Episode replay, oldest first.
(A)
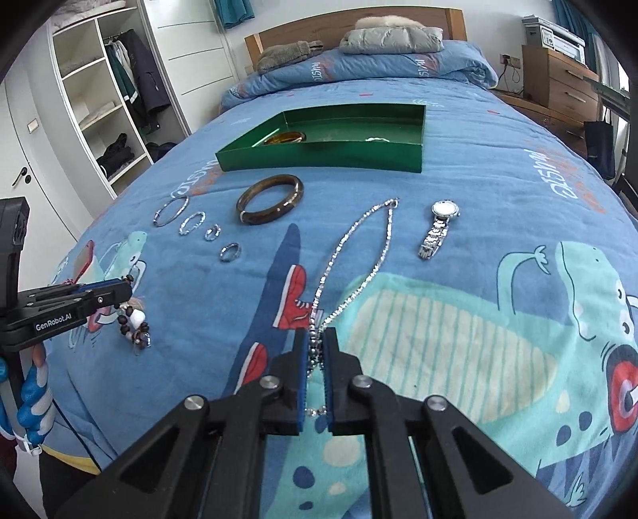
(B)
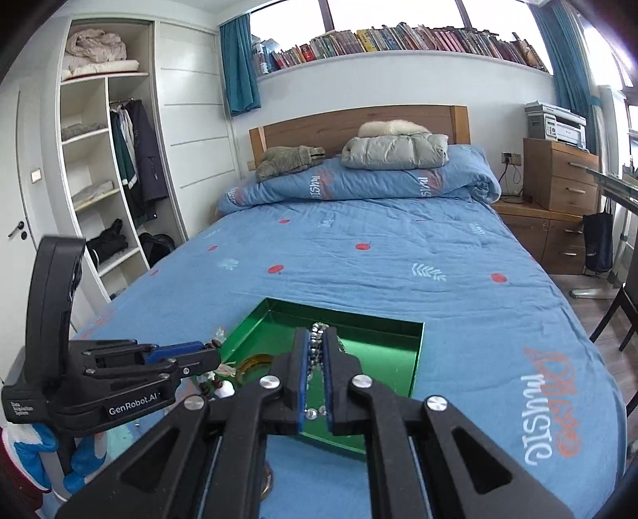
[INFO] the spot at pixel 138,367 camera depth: 0.118 m
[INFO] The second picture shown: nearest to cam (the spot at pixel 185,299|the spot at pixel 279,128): the spot at pixel 185,299
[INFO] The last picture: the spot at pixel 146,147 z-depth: 1.092 m
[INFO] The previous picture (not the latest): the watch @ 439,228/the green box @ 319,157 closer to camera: the watch
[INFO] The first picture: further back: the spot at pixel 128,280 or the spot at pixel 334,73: the spot at pixel 334,73
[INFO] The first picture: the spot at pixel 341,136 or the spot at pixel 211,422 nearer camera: the spot at pixel 211,422
